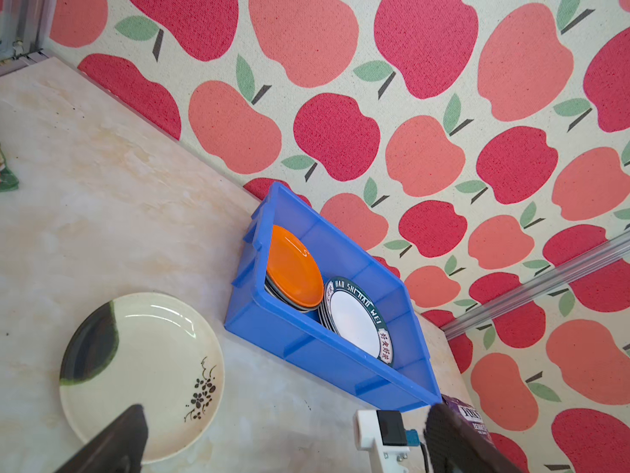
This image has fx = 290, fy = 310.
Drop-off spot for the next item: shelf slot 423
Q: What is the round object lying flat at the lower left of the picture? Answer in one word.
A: Plate
Q: if the hand moves 12 cm straight ahead, does it still fall short of the ink-blotched plate near (149, 356)
A: yep
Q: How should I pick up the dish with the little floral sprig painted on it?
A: Gently by the rim, keeping it level.
Q: I need to line up with the ink-blotched plate near (149, 356). How far sideways? Use a full sentence.
A: With respect to the gripper tips, the lateral displacement of the ink-blotched plate near (149, 356) is 13.9 cm left.
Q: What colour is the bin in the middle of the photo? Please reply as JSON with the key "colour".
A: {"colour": "blue"}
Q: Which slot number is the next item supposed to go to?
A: The next item should go to shelf slot 423.
